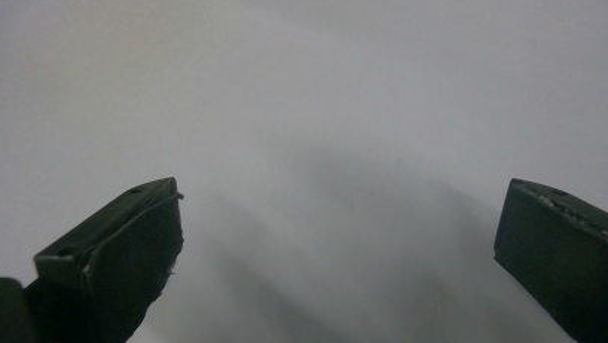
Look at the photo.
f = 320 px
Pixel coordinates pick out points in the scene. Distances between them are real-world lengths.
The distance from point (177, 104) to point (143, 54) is 5.8cm.
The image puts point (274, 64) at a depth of 18.7cm.
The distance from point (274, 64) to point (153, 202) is 13.1cm.
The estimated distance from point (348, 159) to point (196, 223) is 7.2cm.
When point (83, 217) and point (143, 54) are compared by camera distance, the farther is point (143, 54).
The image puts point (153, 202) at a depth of 7.8cm.
